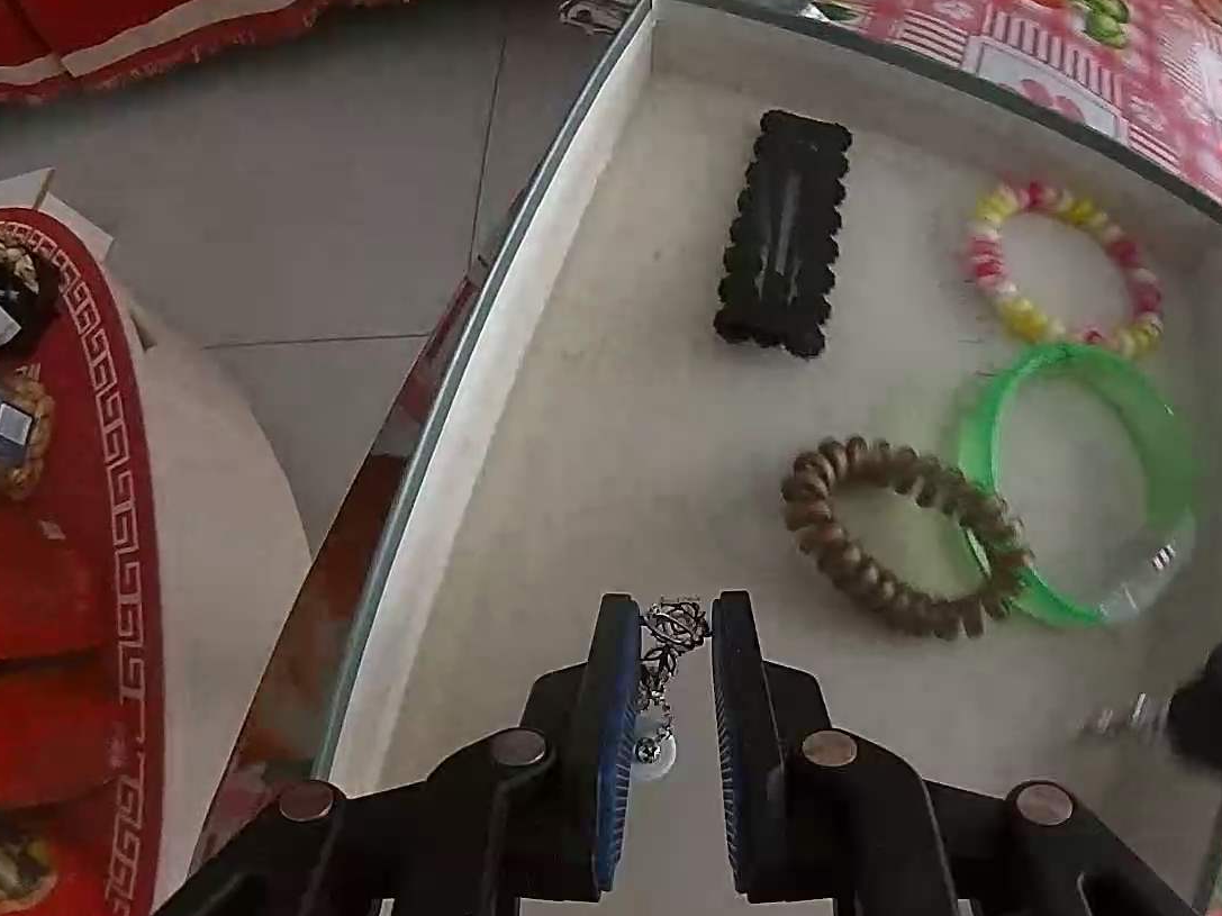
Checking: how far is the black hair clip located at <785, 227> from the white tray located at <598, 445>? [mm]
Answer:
76 mm
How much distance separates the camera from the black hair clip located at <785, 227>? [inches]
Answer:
7.0 in
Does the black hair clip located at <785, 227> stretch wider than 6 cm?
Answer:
Nope
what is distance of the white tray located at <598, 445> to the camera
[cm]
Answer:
16.4 cm
